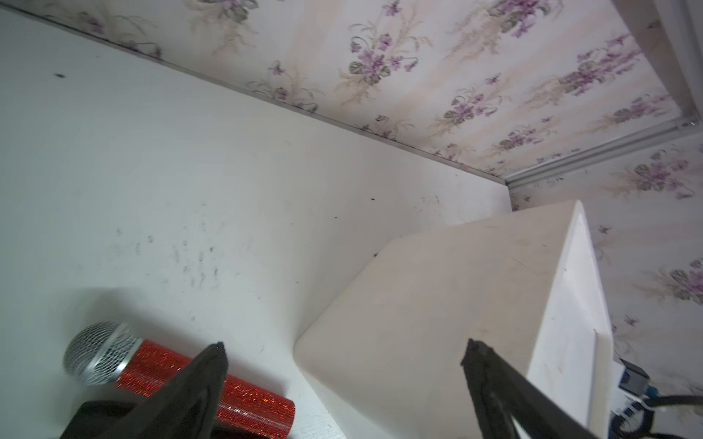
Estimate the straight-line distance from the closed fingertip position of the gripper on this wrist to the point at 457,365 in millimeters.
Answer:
117

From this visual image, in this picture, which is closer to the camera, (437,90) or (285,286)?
(285,286)

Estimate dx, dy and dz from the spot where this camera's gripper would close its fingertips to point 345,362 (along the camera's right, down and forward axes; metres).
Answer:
(-0.002, 0.087, 0.152)

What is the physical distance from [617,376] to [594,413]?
14.8 cm

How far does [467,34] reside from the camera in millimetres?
350

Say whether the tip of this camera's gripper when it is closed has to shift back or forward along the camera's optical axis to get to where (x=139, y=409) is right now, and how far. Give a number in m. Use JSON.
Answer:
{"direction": "back", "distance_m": 0.031}

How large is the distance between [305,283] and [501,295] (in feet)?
0.846

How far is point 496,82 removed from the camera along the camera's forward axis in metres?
0.440

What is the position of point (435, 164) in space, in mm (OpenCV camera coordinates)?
(216, -120, 607)

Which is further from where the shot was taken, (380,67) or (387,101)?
(387,101)

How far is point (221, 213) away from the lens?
1.089 feet

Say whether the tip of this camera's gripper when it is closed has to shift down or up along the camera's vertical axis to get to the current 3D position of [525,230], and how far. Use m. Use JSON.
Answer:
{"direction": "up", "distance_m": 0.038}

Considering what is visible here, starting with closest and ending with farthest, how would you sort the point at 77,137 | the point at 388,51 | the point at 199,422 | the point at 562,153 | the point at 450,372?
1. the point at 199,422
2. the point at 450,372
3. the point at 77,137
4. the point at 388,51
5. the point at 562,153

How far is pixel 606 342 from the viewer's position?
29.2 centimetres

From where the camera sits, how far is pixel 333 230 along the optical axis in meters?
0.417

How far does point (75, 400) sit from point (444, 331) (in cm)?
34.6

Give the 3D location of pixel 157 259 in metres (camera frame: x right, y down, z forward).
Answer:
(-0.220, 0.047, 0.286)

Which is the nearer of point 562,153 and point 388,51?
point 388,51

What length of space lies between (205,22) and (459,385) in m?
0.445

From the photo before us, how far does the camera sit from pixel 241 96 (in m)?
0.381

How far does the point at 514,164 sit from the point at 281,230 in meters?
0.730

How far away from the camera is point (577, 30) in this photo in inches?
14.08

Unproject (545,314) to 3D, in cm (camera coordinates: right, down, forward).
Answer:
(13.3, 6.2, 16.6)

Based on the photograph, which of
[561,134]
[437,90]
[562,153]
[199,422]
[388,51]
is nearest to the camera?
[199,422]

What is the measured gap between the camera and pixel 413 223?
1.713 ft

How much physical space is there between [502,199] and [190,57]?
821 millimetres

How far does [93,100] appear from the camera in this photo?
0.285 metres
